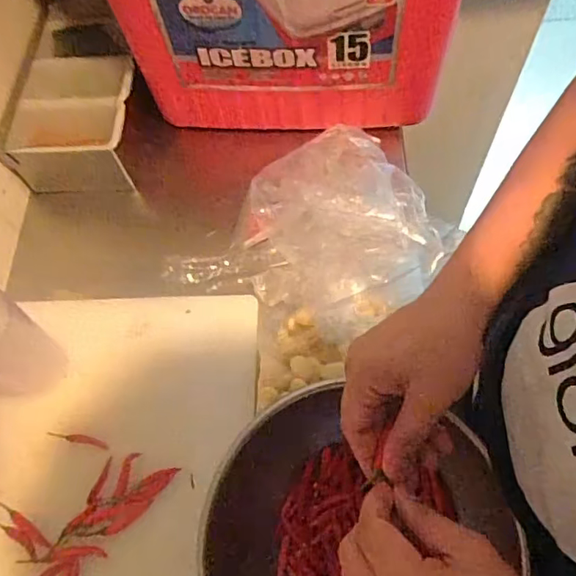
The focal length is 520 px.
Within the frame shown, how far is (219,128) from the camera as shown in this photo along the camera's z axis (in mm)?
712

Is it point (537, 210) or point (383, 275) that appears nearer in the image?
point (537, 210)

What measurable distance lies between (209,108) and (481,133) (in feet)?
1.966

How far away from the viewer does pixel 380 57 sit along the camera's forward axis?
22.64 inches

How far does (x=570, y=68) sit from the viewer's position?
1.989 metres

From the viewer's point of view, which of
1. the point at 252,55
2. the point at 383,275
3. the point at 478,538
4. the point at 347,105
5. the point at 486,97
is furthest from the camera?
the point at 486,97

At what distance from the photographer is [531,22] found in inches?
32.02

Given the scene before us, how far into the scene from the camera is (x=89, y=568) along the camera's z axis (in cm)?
49.5

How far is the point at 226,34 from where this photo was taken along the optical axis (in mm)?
564

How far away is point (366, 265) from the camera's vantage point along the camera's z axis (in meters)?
0.518

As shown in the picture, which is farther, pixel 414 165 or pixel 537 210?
pixel 414 165

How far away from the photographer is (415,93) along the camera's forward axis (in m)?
0.632

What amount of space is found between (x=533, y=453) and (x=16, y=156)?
0.640 metres

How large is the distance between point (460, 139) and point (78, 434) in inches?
33.10

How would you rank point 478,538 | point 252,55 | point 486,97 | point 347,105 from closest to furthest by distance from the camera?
point 478,538, point 252,55, point 347,105, point 486,97

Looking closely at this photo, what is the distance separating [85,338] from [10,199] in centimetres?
20.2

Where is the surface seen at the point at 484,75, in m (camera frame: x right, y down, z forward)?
(0.347, -0.375, 0.885)

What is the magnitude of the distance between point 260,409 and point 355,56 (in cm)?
39.8

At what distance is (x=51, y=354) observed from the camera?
1.894ft

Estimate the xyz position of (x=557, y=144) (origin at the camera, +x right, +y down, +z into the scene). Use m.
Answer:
(0.183, -0.097, 0.340)

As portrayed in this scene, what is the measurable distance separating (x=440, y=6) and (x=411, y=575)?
0.512 metres

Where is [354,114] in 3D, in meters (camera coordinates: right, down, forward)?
(0.087, -0.228, 0.667)

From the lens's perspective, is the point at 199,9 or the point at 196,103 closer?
the point at 199,9
